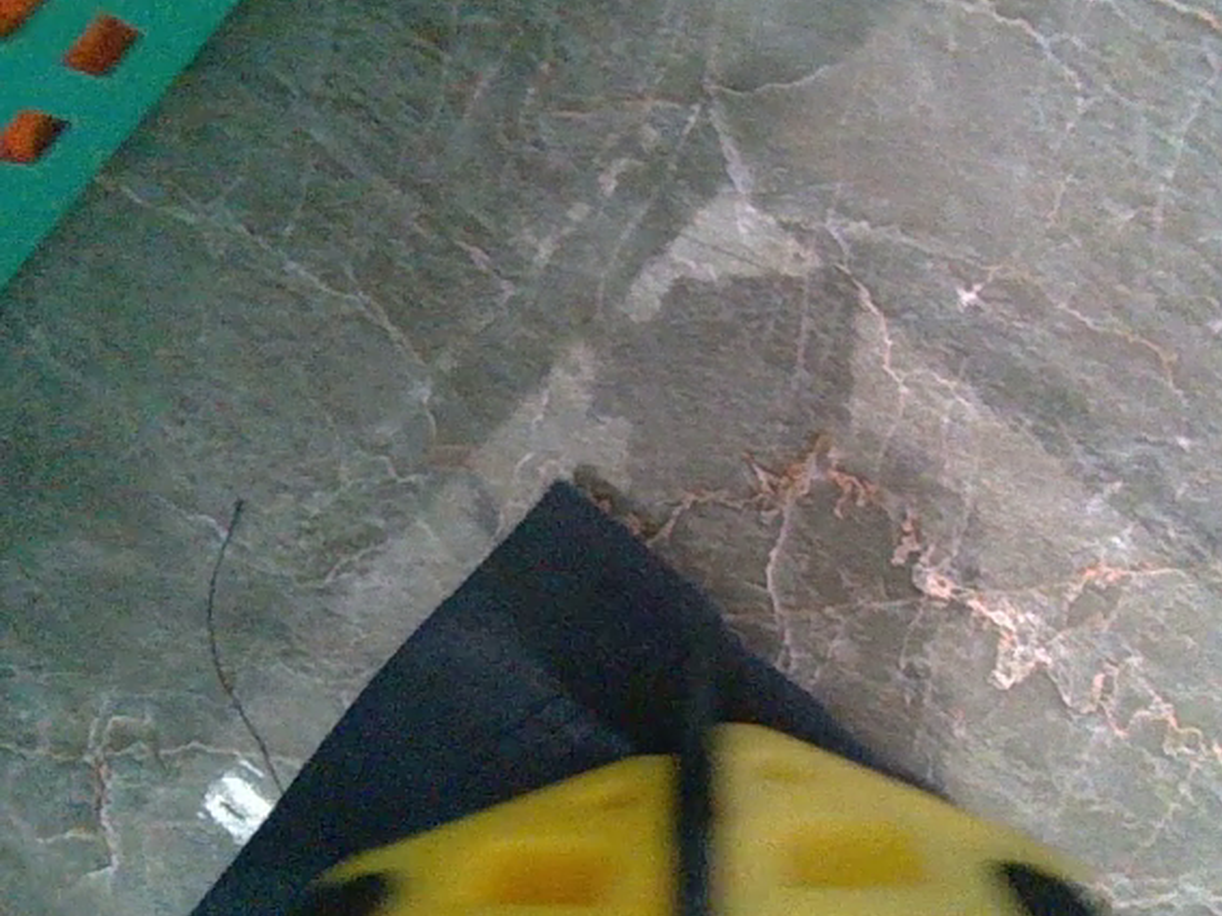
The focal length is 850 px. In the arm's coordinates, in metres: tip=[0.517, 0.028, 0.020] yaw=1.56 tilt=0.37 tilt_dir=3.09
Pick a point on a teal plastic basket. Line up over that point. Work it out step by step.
Teal plastic basket: at (108, 14)
Where the gripper would land: (689, 747)
Offset right in the image: about -0.053 m
Offset up in the image: about 0.077 m
Image right, in the arm's axes = (cos(yaw), sin(yaw)) = (cos(1.56), sin(1.56)) = (0.011, 1.000)
Image up, in the arm's axes = (-sin(yaw), cos(yaw)) = (-1.000, 0.011)
Move = offset right * image right + offset up * image up = -0.053 * (0.011, 1.000) + 0.077 * (-1.000, 0.011) = (-0.078, -0.052) m
Goal = tip + move = (0.517, 0.028) + (-0.078, -0.052) = (0.439, -0.024) m
Distance to move = sqrt((-0.078)^2 + (-0.052)^2) = 0.094 m
Lined up already (within 0.02 m)? 0.094 >= 0.02, so no
